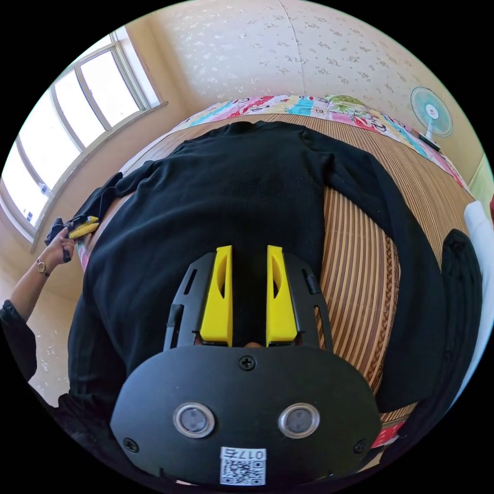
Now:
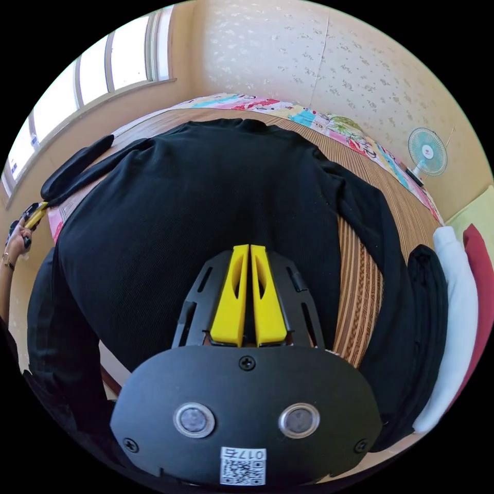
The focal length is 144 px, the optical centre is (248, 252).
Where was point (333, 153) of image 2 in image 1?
[339, 134]
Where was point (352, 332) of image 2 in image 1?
[376, 355]
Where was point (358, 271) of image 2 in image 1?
[385, 282]
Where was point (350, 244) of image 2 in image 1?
[374, 248]
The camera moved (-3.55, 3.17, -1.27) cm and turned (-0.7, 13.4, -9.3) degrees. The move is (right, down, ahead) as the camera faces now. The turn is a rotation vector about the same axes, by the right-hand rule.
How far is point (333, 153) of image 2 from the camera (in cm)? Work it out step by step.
In image 1: (339, 134)
Lens distortion: too large to triangulate
Depth ≈ 39.7 cm
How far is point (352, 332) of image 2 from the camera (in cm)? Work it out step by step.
In image 1: (376, 355)
Lens distortion: too large to triangulate
Depth ≈ 13.9 cm
